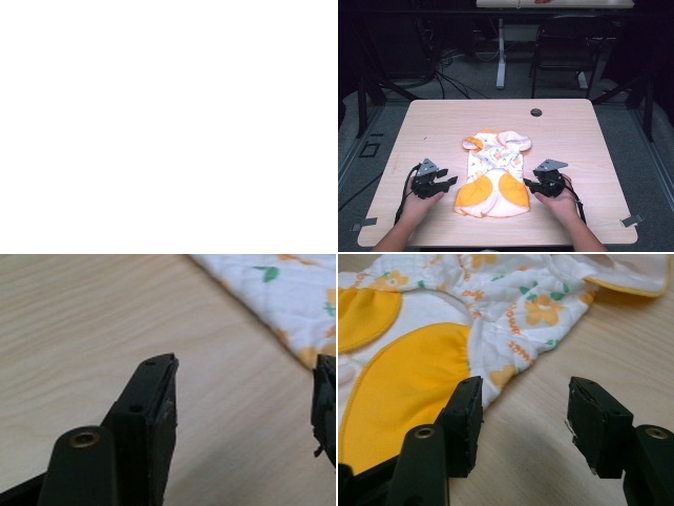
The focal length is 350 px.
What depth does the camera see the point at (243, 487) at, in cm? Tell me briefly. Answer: It's roughly 12.4 centimetres from the lens.
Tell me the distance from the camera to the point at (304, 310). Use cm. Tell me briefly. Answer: Around 15.5 centimetres.
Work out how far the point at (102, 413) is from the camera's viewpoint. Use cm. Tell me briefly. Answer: Roughly 14.6 centimetres from the viewpoint.
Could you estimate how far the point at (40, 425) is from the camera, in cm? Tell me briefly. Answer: Maybe 14.5 centimetres.
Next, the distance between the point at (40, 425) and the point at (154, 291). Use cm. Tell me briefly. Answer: That's roughly 8.6 centimetres.
